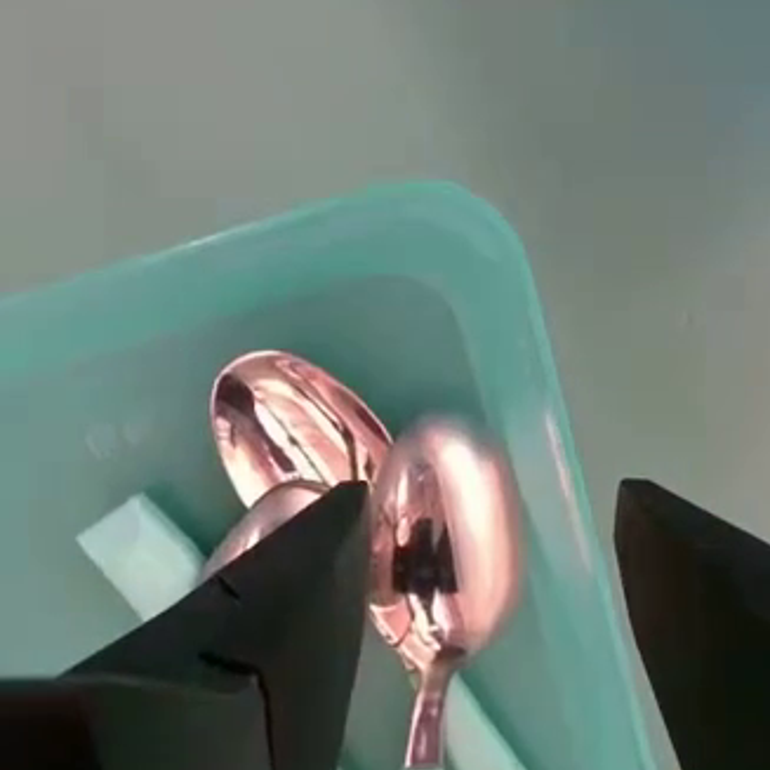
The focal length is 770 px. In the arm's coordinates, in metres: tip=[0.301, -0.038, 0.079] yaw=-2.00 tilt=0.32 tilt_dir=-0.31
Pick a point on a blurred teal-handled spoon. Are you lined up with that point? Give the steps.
Blurred teal-handled spoon: pixel (441, 549)
Going straight down, the gripper lands at: (496, 456)
Error right in the image ~ -0.013 m
Error up in the image ~ -0.020 m
Image right, in the arm's axes = (cos(yaw), sin(yaw)) = (cos(-2.00), sin(-2.00)) = (-0.416, -0.909)
Image up, in the arm's axes = (-sin(yaw), cos(yaw)) = (0.909, -0.416)
Move = error right * image right + error up * image up = -0.013 * (-0.416, -0.909) + (-0.020) * (0.909, -0.416) = (-0.013, 0.020) m
New position = tip + move = (0.301, -0.038) + (-0.013, 0.020) = (0.288, -0.018) m
Distance to move = sqrt((-0.013)**2 + 0.020**2) = 0.024 m
Lined up (within 0.02 m)? 0.024 >= 0.02, so no
